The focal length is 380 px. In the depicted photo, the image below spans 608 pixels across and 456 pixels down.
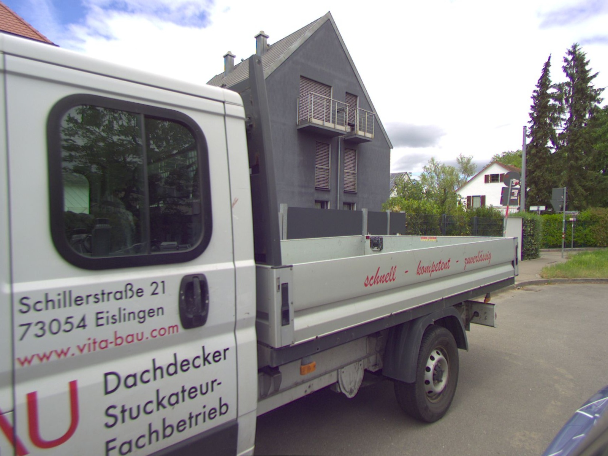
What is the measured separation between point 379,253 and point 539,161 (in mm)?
30642

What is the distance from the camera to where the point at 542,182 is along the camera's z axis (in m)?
30.5

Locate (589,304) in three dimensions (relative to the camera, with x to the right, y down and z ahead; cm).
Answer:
(562, 145, 777)

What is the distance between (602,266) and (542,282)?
284 centimetres

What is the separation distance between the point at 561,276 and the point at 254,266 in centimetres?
1055

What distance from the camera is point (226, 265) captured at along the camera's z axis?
4.04 metres

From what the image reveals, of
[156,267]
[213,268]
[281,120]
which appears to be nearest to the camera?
[281,120]

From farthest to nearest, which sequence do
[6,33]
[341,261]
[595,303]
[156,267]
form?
1. [595,303]
2. [341,261]
3. [156,267]
4. [6,33]

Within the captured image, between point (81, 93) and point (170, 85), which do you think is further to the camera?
point (170, 85)

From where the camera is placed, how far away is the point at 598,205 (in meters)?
29.2

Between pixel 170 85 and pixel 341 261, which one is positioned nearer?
pixel 170 85

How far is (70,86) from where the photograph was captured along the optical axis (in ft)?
4.25

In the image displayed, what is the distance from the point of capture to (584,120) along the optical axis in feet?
98.9

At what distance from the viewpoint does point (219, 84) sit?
1.62 meters

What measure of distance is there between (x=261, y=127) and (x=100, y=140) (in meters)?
0.69

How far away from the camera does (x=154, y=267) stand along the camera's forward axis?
3017mm

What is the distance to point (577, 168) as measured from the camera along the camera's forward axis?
100 ft

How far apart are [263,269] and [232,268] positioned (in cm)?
43

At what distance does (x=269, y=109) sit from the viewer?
2.01 meters

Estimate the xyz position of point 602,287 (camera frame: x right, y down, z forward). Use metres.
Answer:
(7.52, 1.45, 9.98)

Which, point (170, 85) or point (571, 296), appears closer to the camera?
point (170, 85)

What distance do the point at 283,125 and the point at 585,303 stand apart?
28.0ft

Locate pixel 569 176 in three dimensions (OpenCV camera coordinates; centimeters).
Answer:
(2018, -376, 2986)
